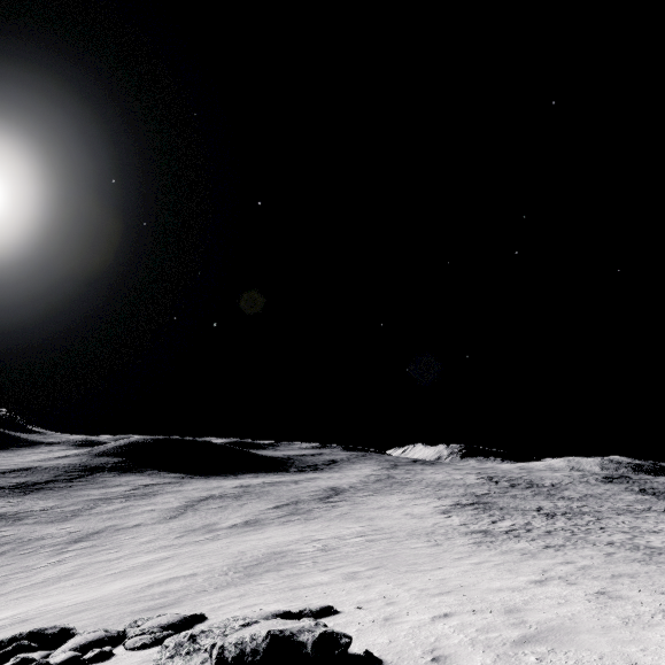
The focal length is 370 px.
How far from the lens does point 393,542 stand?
21.1 metres

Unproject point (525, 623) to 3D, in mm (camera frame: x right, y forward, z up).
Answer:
(2928, 5650, -4448)

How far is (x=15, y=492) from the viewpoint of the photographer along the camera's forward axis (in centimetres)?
6046

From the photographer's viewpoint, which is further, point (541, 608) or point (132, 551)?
point (132, 551)

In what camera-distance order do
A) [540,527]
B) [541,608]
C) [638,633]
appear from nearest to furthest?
[638,633]
[541,608]
[540,527]

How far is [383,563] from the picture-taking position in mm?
14612

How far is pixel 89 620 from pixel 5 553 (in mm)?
32254

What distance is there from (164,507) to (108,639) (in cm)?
4583

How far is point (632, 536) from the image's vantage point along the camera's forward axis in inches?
747

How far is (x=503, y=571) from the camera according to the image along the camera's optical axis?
10.8m

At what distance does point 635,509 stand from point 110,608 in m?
47.3

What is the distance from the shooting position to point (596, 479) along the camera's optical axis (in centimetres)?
6595

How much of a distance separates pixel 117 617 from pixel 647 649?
45.0ft

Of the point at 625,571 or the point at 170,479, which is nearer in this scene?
the point at 625,571

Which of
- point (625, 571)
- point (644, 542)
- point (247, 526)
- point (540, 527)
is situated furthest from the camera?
point (247, 526)

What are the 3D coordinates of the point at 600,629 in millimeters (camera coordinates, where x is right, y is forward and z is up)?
(3596, 5018, -4028)

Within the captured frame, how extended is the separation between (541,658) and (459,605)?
3.47 metres

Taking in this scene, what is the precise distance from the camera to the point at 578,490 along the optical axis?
175 feet

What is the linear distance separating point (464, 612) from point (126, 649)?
6.79 meters

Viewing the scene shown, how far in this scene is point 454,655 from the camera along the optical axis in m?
4.64

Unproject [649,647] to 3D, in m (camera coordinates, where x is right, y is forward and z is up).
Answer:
(3.62, 4.27, -3.62)

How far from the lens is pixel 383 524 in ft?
96.9

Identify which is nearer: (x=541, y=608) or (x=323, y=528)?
(x=541, y=608)
